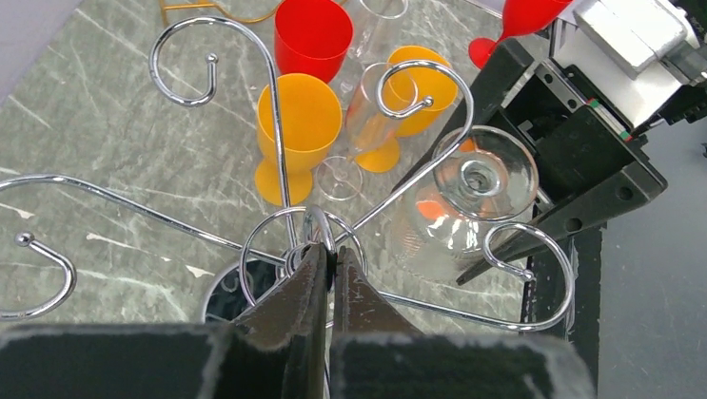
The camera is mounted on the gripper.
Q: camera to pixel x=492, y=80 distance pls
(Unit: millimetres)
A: 242
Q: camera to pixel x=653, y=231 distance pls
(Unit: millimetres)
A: 668
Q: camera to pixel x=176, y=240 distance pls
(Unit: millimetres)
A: 479
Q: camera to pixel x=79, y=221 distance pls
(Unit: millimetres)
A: 459
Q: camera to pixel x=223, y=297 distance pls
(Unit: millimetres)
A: 464
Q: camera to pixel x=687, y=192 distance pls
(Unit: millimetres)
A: 719
